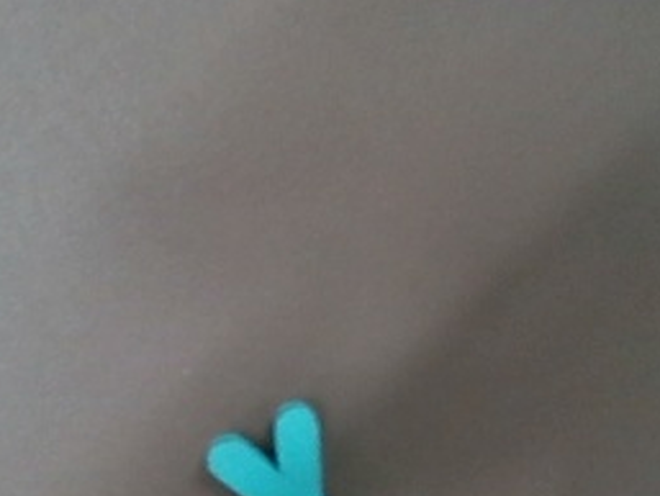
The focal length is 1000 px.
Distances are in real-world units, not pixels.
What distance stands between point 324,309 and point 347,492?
0.04 meters

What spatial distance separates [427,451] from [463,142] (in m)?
0.06

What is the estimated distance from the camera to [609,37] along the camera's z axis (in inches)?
8.08

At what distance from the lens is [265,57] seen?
199 millimetres

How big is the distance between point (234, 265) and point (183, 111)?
0.03m

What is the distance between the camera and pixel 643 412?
212 millimetres

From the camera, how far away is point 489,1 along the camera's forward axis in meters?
0.20

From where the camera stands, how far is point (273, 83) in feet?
0.66

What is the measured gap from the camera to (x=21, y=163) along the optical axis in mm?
196

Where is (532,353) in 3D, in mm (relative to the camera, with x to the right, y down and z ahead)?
(43, 22, 209)

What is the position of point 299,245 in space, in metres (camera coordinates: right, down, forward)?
(-0.006, 0.000, 0.203)

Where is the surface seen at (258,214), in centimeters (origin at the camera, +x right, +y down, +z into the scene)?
(-1.4, -0.6, 20.1)

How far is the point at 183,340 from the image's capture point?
202 mm

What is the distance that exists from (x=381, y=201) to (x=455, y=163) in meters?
0.02

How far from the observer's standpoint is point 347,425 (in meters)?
0.21

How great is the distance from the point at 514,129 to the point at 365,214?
3.5cm

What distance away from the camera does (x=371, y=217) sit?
20.3cm

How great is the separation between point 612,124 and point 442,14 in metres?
0.04
